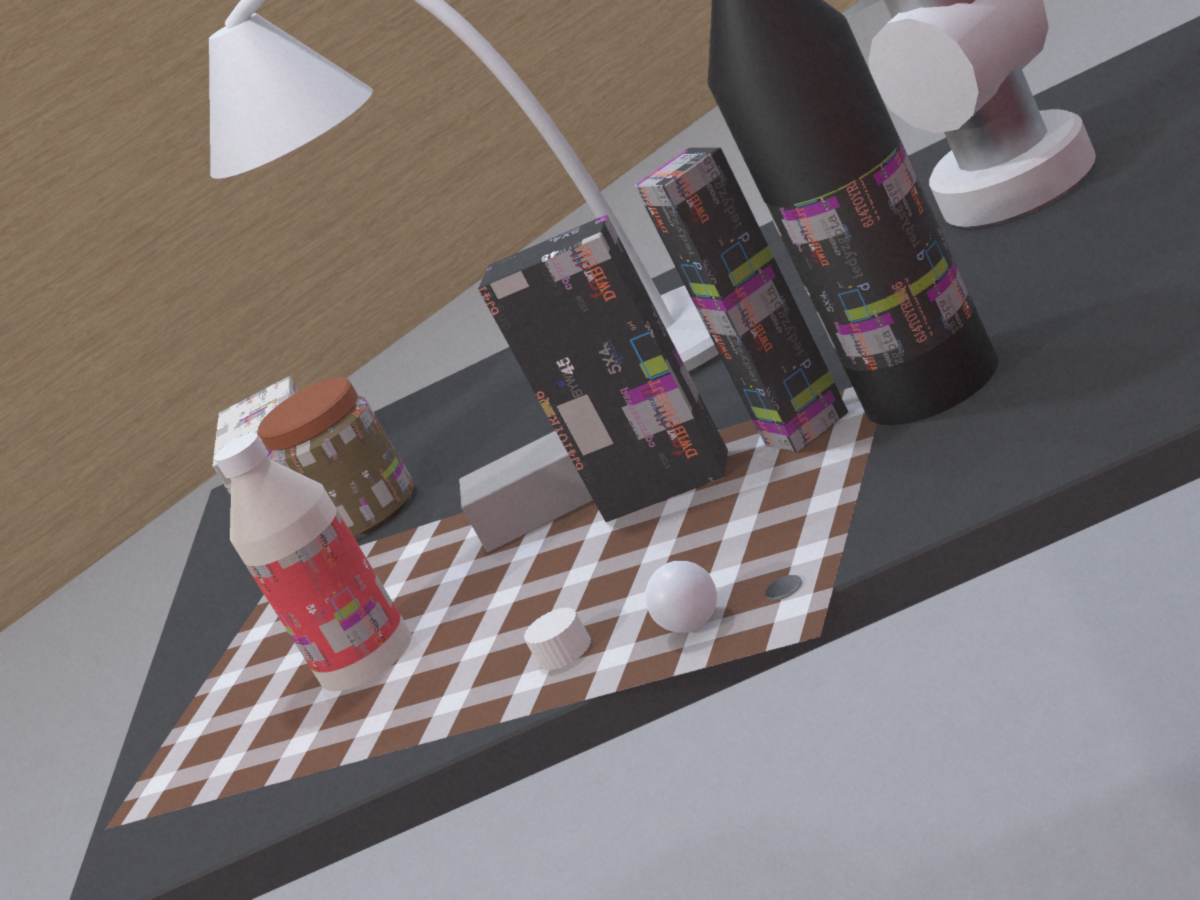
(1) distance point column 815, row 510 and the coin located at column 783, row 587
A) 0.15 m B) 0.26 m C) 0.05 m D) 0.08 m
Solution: D
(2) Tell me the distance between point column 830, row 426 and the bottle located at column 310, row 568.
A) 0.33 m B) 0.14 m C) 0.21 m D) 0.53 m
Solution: A
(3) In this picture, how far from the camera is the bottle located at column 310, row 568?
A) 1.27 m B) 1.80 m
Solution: A
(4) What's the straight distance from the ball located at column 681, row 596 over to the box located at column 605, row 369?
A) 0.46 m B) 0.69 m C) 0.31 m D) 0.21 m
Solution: D
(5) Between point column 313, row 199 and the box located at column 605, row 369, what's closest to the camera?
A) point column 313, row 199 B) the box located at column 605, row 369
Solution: B
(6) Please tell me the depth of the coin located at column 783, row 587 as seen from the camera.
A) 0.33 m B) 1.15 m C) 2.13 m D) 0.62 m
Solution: B
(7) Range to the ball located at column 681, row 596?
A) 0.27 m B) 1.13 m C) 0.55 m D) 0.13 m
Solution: B
